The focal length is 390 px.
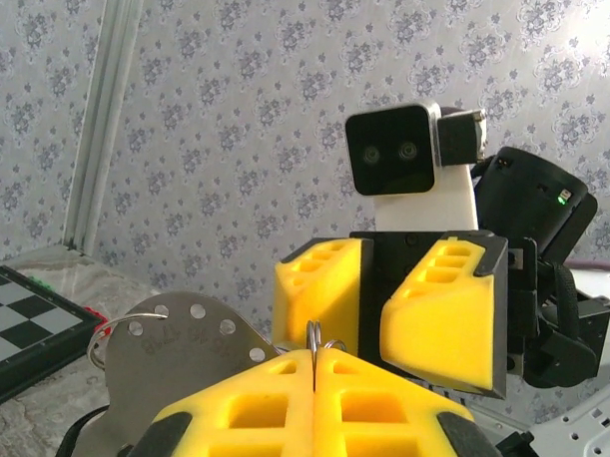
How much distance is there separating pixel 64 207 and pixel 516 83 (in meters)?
0.825

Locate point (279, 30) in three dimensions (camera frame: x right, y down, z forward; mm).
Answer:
(-43, -330, 647)

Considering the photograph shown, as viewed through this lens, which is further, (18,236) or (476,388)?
(18,236)

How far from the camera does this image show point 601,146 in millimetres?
583

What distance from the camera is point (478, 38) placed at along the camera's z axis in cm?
58.9

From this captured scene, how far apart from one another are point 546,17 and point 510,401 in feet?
2.036

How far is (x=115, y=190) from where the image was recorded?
2.540 feet

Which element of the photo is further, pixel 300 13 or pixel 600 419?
pixel 300 13

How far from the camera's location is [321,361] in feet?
0.269

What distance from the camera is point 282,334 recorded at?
0.130 metres

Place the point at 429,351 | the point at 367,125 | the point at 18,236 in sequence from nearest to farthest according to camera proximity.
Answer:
the point at 429,351 → the point at 367,125 → the point at 18,236

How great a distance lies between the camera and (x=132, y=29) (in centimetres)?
69.3

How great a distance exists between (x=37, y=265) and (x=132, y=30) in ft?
1.450

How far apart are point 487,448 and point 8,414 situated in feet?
1.630

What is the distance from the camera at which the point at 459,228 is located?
7.26 inches

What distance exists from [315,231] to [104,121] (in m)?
0.447

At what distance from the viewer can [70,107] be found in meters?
0.678

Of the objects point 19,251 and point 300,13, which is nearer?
point 300,13

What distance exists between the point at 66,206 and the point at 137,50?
0.326 m

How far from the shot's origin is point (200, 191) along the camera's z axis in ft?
2.417

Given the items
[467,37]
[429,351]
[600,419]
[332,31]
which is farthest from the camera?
[332,31]

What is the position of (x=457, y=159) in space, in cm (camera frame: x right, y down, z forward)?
(6.9, -3.1, 17.5)

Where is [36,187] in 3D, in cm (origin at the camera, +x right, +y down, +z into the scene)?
(-46.4, -7.2, 67.1)
